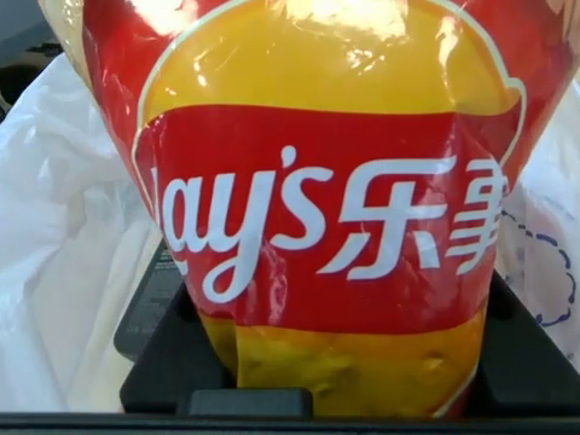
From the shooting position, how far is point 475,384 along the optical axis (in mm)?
71

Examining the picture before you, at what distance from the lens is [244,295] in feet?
0.212

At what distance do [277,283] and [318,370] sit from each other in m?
0.017

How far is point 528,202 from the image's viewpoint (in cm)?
15.9

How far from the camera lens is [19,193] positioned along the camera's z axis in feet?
0.476

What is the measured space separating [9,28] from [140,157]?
42.4 cm

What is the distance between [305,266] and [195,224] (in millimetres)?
19

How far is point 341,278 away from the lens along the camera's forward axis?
6.0 centimetres

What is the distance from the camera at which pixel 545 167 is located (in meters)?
0.159

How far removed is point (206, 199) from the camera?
0.062m

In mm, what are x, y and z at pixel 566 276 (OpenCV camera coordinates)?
(102, 22, 144)

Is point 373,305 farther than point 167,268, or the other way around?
point 167,268

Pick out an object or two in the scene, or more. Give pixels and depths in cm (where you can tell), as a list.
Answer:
- chips bag (328, 230): 5.8 cm
- shopping bag (27, 278)

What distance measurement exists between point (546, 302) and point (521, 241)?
2.6 cm

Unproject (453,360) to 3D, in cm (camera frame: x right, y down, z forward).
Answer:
(2.8, 2.4, 6.7)

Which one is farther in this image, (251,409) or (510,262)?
(510,262)

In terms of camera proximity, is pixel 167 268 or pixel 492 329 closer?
pixel 492 329

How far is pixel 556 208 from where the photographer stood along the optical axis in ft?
0.495
